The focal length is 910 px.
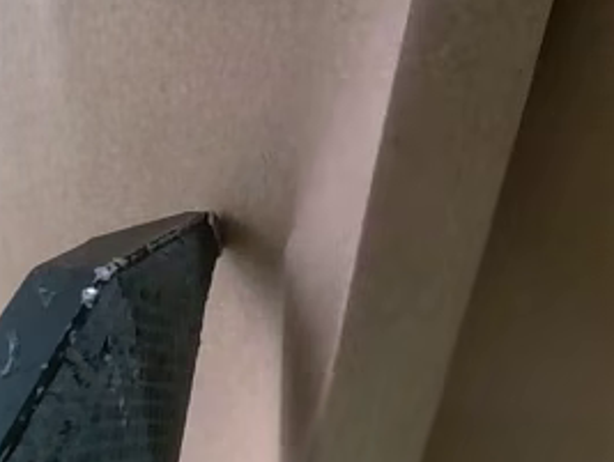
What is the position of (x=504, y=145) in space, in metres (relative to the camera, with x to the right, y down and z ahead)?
(0.017, -0.007, 0.075)

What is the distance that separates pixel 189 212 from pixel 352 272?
2.0cm

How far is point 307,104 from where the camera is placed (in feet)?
0.28

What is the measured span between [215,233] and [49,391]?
0.104 ft

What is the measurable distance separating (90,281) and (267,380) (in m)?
0.03

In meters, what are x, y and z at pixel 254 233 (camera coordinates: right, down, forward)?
(-0.005, 0.000, 0.093)

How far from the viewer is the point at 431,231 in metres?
0.08

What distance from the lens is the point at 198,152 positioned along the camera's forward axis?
0.10m

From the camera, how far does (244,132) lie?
92mm

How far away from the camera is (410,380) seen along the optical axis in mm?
90

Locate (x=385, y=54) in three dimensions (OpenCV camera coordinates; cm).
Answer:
(0.6, -1.4, 7.2)

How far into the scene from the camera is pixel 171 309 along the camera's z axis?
0.280 ft

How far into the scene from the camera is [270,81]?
8.8 cm

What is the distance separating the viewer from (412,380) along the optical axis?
3.55 inches

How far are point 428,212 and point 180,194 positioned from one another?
0.110 feet

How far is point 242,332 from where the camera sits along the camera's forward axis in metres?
0.10
